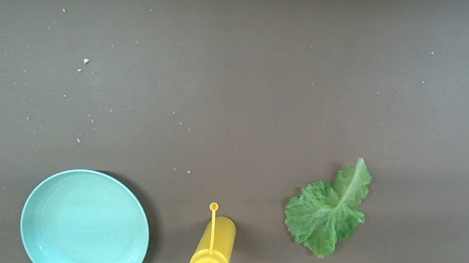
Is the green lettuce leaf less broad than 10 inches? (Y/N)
Y
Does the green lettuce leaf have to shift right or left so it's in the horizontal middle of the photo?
Left
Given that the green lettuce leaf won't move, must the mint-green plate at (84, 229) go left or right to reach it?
Right
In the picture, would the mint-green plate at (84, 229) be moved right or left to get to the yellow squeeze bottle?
Right
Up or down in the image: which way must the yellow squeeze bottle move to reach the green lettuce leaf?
Up
